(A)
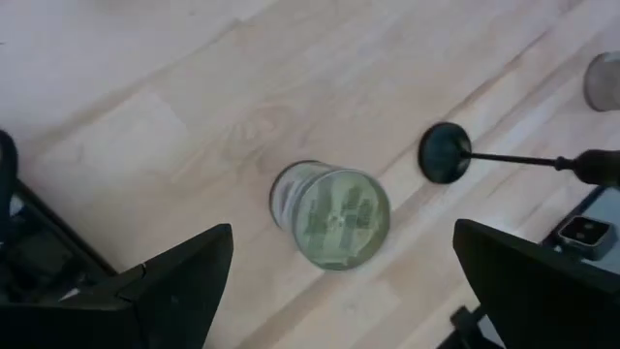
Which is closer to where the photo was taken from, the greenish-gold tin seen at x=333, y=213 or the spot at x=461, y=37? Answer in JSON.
{"answer": "greenish-gold tin seen at x=333, y=213"}
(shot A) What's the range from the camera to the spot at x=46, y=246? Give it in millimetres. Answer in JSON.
{"answer_mm": 214}
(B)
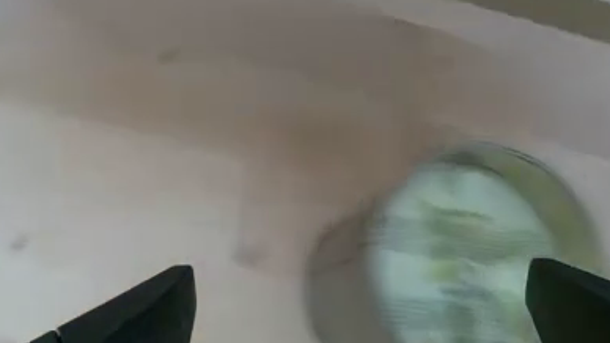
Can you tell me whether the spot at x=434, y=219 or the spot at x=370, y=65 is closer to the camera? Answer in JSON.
{"answer": "spot at x=434, y=219"}
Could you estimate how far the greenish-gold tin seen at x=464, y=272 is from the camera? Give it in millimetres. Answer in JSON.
{"answer_mm": 159}
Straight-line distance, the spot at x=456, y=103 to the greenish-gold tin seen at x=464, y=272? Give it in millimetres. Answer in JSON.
{"answer_mm": 124}
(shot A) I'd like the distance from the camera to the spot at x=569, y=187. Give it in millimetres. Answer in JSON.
{"answer_mm": 425}
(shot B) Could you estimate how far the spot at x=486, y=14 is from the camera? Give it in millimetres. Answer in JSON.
{"answer_mm": 279}
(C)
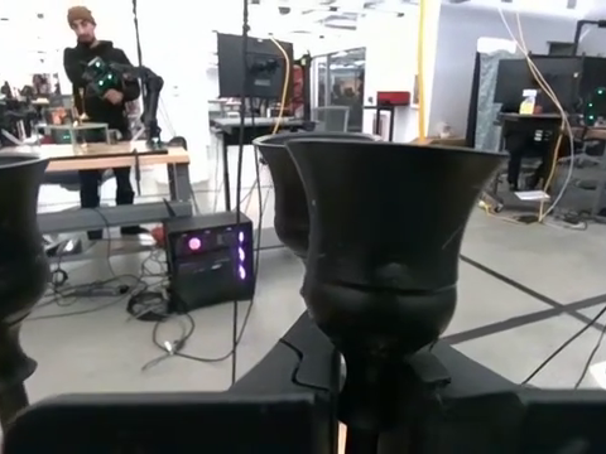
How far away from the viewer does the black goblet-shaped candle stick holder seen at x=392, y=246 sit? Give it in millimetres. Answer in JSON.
{"answer_mm": 69}
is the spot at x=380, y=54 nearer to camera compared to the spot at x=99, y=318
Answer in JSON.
{"answer": false}
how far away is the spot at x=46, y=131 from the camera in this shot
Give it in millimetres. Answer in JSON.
{"answer_mm": 2386}
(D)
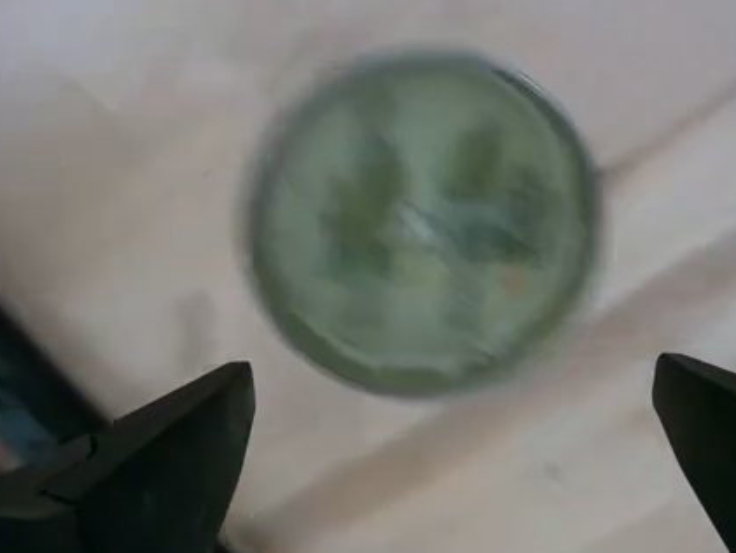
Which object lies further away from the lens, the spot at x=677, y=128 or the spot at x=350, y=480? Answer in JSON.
{"answer": "spot at x=350, y=480"}
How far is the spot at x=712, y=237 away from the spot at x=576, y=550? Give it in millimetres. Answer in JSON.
{"answer_mm": 151}
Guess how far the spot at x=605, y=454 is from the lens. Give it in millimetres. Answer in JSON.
{"answer_mm": 235}
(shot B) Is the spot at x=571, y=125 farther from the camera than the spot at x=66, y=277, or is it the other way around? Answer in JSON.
{"answer": "spot at x=571, y=125"}
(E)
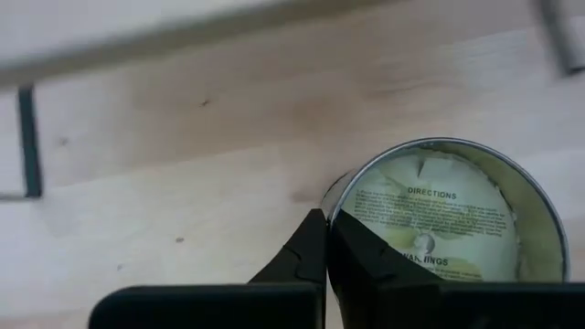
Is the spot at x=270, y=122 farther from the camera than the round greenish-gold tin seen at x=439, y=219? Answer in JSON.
{"answer": true}
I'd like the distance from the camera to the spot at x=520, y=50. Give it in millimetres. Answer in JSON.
{"answer_mm": 217}
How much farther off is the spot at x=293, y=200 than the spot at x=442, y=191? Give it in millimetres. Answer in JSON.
{"answer_mm": 99}
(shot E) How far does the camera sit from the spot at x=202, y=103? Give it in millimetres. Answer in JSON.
{"answer_mm": 225}
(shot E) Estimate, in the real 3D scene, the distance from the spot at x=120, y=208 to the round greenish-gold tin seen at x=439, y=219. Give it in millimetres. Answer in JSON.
{"answer_mm": 214}
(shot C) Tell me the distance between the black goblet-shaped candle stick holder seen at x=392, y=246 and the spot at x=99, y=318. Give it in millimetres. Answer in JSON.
{"answer_mm": 2428}
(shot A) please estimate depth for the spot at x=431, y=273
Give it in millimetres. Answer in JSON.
{"answer_mm": 369}
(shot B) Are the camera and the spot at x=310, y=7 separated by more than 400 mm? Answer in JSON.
{"answer": false}
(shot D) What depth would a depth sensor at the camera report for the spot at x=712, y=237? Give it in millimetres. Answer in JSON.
{"answer_mm": 205}
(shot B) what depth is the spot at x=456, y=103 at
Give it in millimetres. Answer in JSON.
{"answer_mm": 260}
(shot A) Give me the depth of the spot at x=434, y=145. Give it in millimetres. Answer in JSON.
{"answer_mm": 337}
